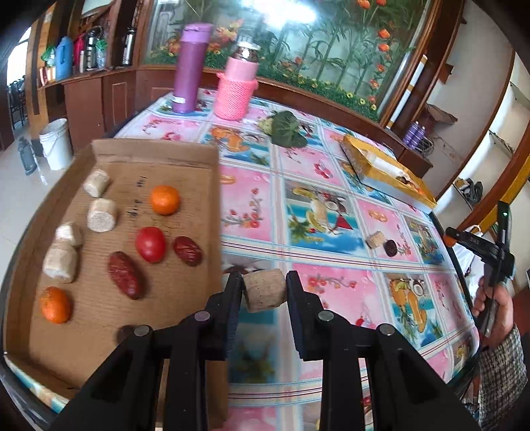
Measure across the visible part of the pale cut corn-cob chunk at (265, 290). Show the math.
Physical size ≈ 2.4 cm
Edges: (262, 269), (268, 309)
Apparent size = √((268 - 262)² + (309 - 269)²) = 40 px
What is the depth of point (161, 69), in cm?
88.1
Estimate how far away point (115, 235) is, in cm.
16.9
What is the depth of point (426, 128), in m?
1.155
